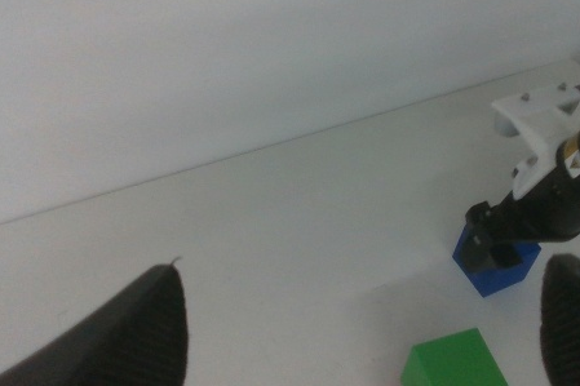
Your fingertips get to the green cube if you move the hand 6.9 centimeters to the right, 20.0 centimeters down and 22.0 centimeters forward.
